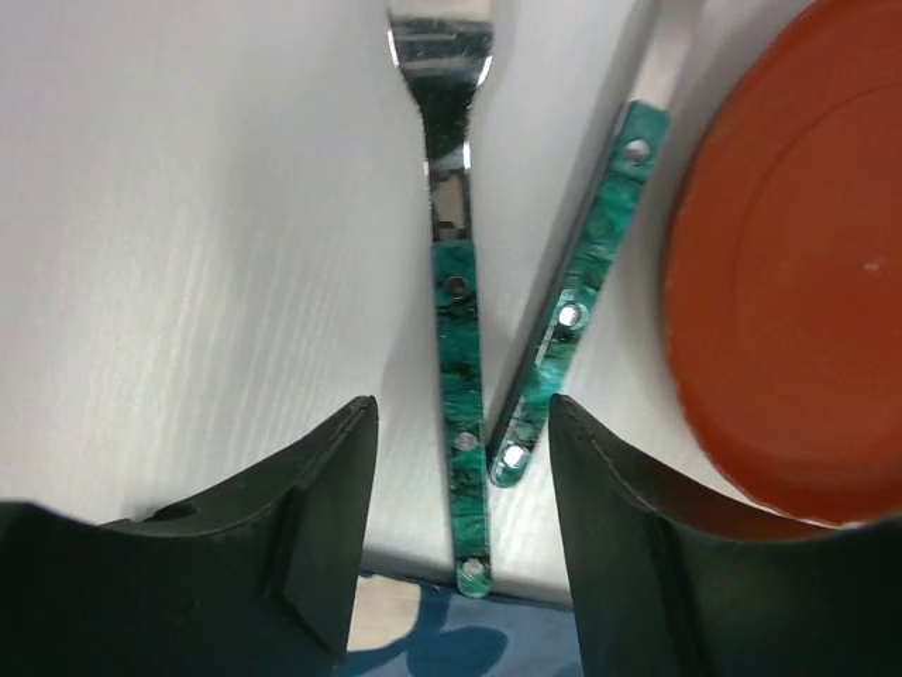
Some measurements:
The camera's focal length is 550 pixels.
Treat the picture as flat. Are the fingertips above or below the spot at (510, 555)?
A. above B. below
A
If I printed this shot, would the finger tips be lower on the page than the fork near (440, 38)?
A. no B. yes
B
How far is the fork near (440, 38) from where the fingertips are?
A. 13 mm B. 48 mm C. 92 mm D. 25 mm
C
